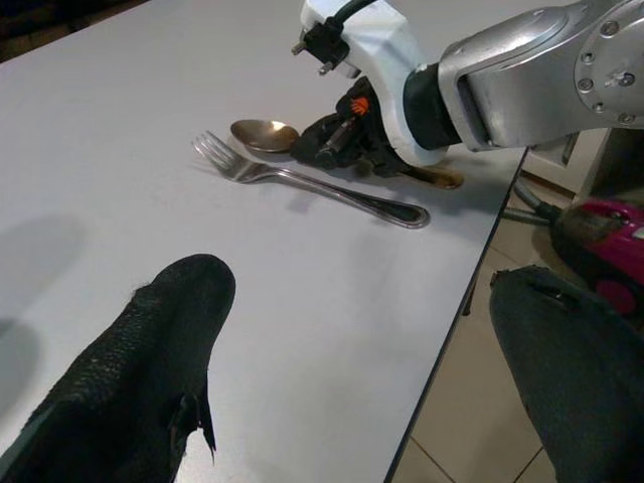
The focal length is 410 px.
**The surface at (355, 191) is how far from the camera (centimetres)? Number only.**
28.9

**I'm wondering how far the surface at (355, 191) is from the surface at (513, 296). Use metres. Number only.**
0.205

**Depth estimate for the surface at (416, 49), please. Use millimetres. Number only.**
236

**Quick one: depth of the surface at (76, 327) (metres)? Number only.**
0.236

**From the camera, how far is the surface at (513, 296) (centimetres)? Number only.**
9.1

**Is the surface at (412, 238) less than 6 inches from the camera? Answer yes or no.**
No.

